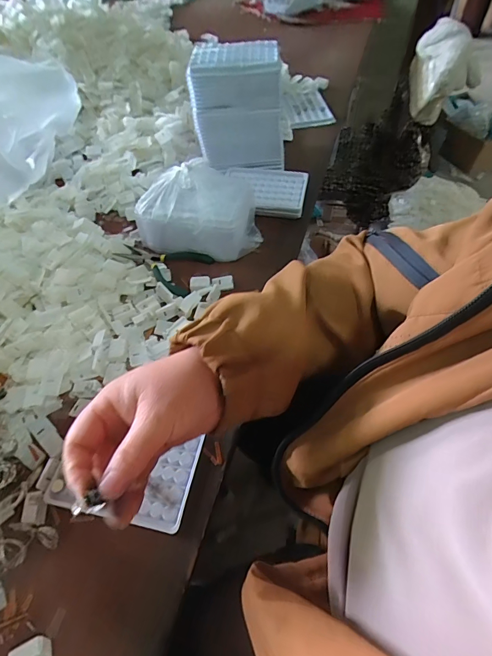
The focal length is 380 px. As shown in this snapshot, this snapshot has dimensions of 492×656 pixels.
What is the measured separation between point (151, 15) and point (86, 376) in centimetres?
129.6

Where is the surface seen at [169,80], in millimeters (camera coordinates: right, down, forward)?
(-154, -496, 754)

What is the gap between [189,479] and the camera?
0.35 metres

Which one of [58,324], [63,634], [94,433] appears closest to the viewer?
[94,433]

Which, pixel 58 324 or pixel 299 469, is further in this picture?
pixel 58 324

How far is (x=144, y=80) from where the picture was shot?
74.3 centimetres

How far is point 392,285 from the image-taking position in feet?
0.97

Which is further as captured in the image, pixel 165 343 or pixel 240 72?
pixel 240 72

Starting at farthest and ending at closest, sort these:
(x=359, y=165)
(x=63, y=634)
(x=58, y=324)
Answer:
(x=359, y=165) > (x=58, y=324) > (x=63, y=634)

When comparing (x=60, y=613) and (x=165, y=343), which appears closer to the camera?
(x=60, y=613)

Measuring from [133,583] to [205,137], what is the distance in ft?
1.92

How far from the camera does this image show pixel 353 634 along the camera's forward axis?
0.20m

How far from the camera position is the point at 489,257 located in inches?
8.62

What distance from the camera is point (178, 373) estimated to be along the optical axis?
0.25 m

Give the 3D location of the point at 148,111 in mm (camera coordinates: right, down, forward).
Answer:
(-189, -419, 727)

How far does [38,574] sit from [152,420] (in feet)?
0.67

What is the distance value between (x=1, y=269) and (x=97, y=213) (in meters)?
0.18

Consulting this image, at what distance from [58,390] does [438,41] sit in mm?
1324

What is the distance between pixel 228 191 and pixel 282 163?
0.17 m

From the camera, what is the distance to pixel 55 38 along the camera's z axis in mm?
703

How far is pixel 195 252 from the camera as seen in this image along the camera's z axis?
0.52 m

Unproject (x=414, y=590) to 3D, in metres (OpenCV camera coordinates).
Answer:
(0.091, 0.142, 0.203)

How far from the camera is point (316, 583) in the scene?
310mm
